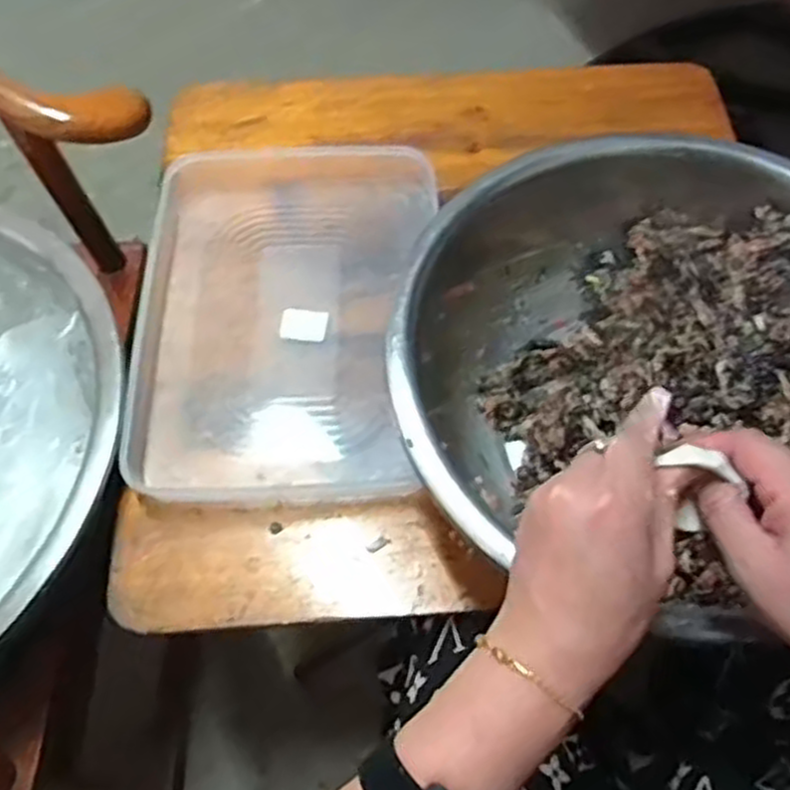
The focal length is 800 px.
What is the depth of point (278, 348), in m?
0.668
